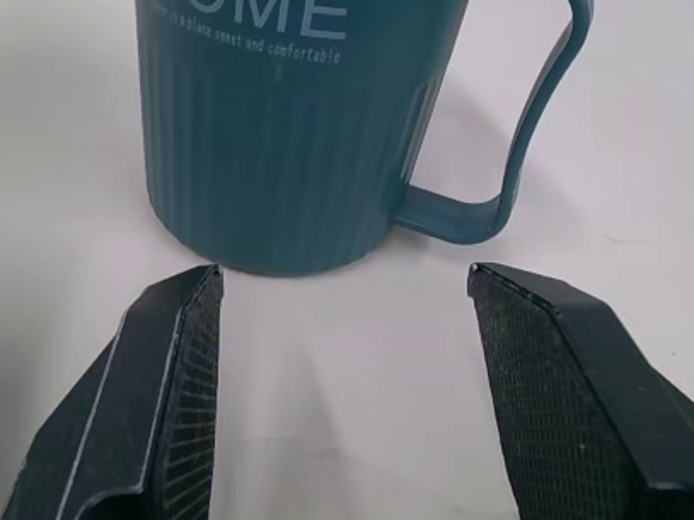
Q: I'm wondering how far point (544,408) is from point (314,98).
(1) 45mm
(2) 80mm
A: (2) 80mm
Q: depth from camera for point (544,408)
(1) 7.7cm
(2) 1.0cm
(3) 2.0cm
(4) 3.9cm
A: (1) 7.7cm
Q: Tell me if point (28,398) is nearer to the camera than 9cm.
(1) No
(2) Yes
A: (1) No
